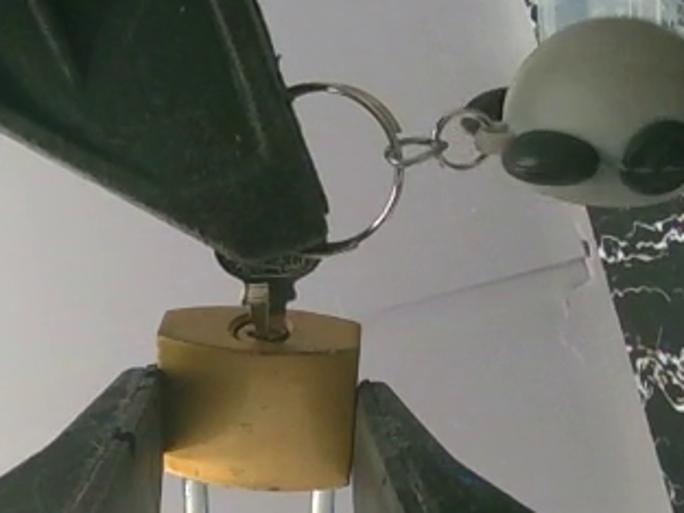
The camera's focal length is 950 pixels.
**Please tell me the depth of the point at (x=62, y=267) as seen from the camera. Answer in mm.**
around 753mm

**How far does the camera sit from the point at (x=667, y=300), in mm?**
around 746mm

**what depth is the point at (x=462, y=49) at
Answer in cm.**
around 85.1cm

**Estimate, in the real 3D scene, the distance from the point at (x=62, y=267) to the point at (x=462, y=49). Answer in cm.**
around 39.6cm

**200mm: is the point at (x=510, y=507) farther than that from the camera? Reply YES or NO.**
NO

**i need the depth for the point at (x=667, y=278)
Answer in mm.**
around 737mm

